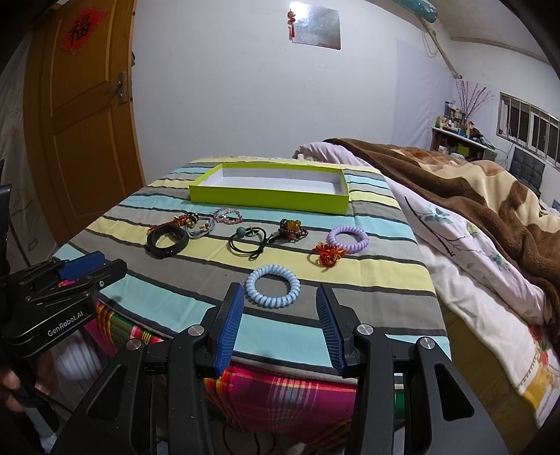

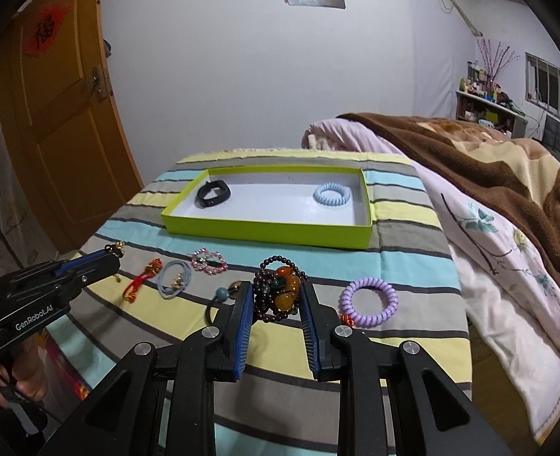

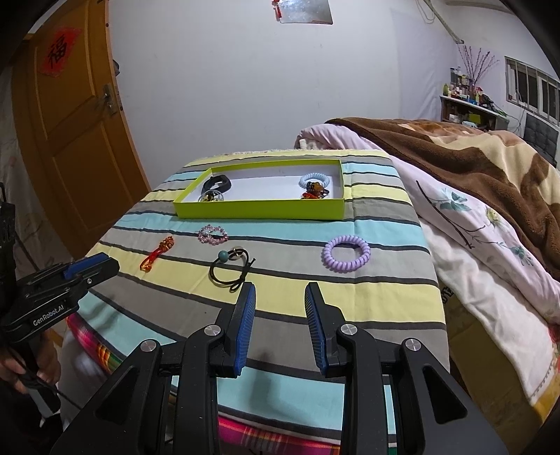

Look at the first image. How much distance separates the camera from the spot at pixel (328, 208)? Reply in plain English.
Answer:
Maybe 13.0 in.
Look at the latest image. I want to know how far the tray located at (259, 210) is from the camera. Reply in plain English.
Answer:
It's 12.0 in away.
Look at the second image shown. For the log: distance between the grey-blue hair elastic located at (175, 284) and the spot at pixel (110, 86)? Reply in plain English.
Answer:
Approximately 41.8 in.
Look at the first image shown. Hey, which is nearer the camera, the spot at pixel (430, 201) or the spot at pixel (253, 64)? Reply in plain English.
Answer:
The spot at pixel (430, 201), I think.
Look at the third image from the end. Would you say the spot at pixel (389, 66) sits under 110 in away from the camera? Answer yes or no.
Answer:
Yes.
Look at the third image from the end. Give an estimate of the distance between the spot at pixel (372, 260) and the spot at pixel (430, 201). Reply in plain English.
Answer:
I'd say 18.0 in.
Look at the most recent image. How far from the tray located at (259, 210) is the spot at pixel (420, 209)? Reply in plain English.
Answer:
Approximately 14.6 in.
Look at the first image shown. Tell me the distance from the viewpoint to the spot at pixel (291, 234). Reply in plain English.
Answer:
Looks like 10.8 in.
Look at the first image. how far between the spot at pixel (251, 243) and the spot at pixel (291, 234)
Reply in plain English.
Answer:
They're about 2.0 in apart.
